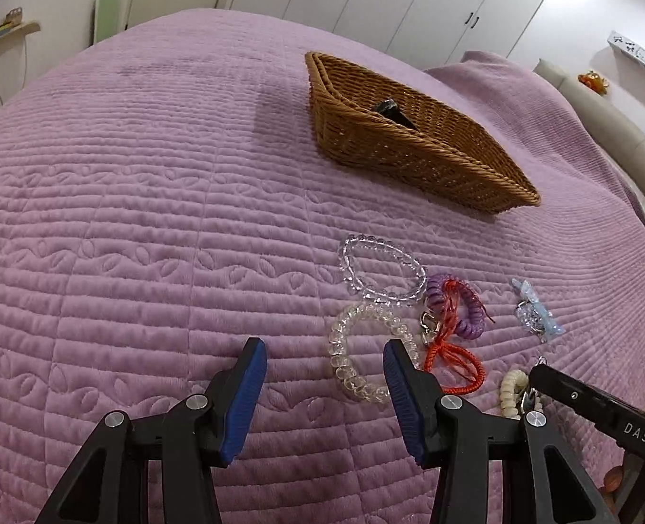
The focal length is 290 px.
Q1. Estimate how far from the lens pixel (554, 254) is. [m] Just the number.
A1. 0.367

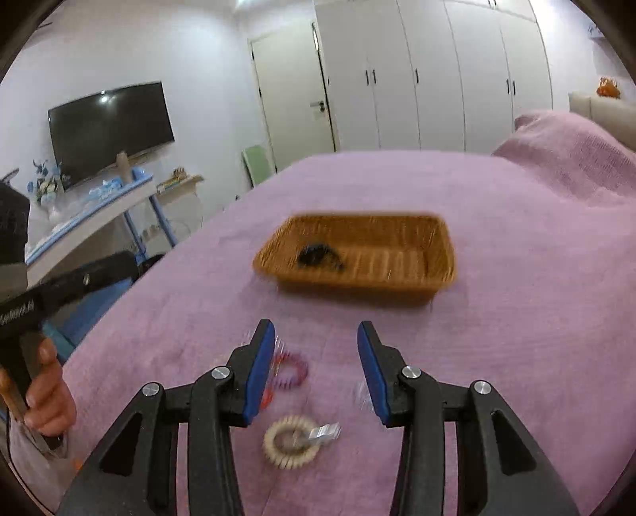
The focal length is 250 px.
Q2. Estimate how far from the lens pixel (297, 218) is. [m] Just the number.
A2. 0.463

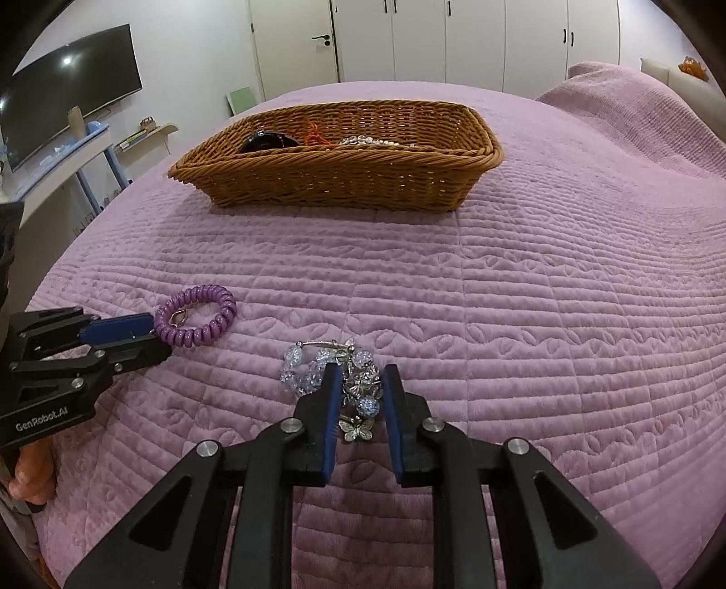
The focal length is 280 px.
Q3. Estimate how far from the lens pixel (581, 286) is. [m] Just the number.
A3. 0.150

